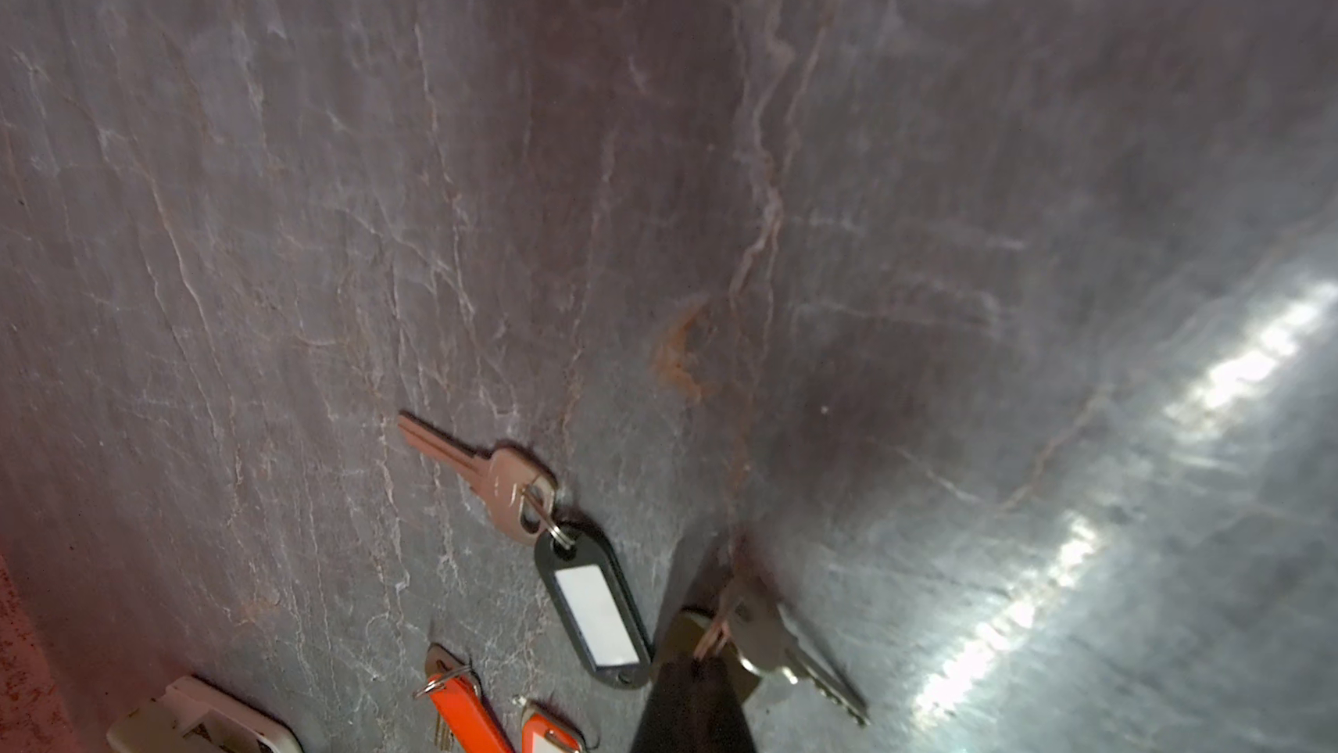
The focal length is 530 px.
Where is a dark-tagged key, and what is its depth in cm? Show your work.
Position in the image: (580, 571)
Edge pixels: (557, 523), (634, 687)
Size in pixels = sqrt((634 - 557)**2 + (687 - 523)**2) = 181 px
Actual size ~ 4.8 cm
Depth = focal length * actual size / size in pixels = 530 * 4.8 / 181 = 14.1 cm
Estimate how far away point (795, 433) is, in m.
0.100
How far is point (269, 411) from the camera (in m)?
0.175
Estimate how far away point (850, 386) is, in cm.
9.3
